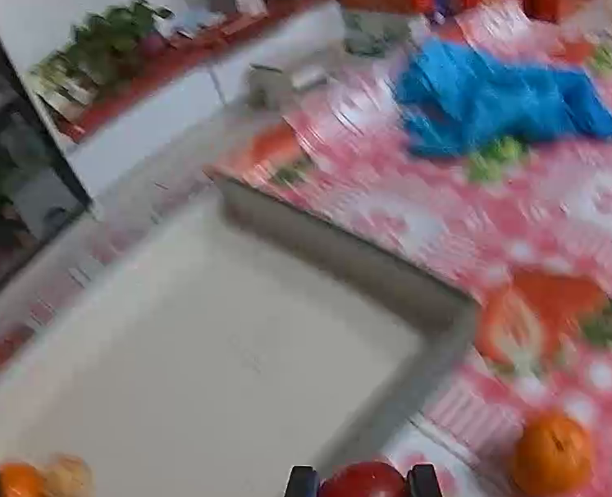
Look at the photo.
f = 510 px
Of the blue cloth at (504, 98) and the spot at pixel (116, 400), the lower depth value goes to the spot at pixel (116, 400).
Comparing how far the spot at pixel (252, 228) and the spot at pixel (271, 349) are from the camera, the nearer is the spot at pixel (271, 349).
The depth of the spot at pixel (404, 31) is 176.2 cm.
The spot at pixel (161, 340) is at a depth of 30.0 cm.
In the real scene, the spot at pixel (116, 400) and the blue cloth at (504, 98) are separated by 34.6 cm, point to point.
